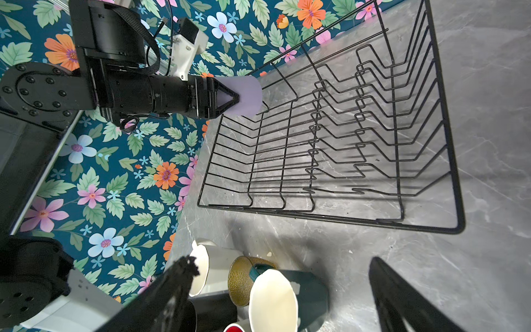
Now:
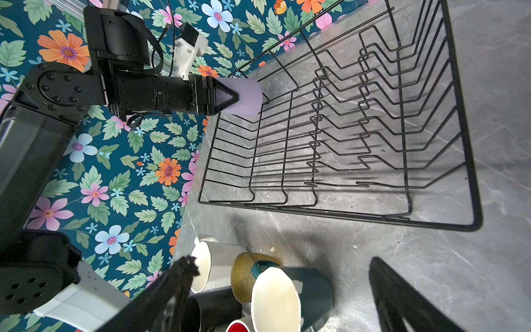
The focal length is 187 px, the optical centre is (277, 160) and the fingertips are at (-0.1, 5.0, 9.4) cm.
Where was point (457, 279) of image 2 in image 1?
[446, 283]
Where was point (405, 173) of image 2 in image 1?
[398, 181]
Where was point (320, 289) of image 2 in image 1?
[316, 292]
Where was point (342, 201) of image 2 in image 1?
[338, 207]
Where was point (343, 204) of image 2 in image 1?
[339, 211]
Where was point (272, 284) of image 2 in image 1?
[270, 286]
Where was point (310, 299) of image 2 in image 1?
[306, 302]
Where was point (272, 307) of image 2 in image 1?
[269, 309]
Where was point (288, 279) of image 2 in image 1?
[286, 281]
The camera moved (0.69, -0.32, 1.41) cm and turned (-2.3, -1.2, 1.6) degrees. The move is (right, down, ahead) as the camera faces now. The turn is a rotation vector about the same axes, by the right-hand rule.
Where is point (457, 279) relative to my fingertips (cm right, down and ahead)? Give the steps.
In image 1: (446, 283)
Lens distortion: small
With the camera's turn undone = (446, 283) rotated by (2.3, 1.2, -1.6) degrees = (452, 270)
Shift in y = 270 − 279 = -9 px, too small to triangulate
Estimated depth ≈ 21.5 cm
Right of the camera ≈ 20.8 cm
Down from the camera ≈ 13.0 cm
From the fingertips = (right, down, depth) − fingertips = (20.8, 13.0, 21.5) − (-0.1, 5.0, 9.4) = (20.9, 8.0, 12.1) cm
Between the fingers? no
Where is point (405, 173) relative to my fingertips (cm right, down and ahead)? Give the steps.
In image 1: (398, 181)
Lens distortion: small
With the camera's turn undone = (398, 181) rotated by (2.3, 1.2, -1.6) degrees = (404, 170)
Shift in y = 170 − 173 = -3 px, too small to triangulate
Estimated depth ≈ 27.7 cm
Right of the camera = (x − centre x) × depth / focal length = (405 − 277) × 27.7 / 187 = 19.0 cm
Down from the camera = (y − centre y) × depth / focal length = (173 − 160) × 27.7 / 187 = 1.9 cm
From the fingertips = (right, down, depth) − fingertips = (19.0, 1.9, 27.7) − (-0.1, 5.0, 9.4) = (19.1, -3.1, 18.3) cm
Between the fingers? no
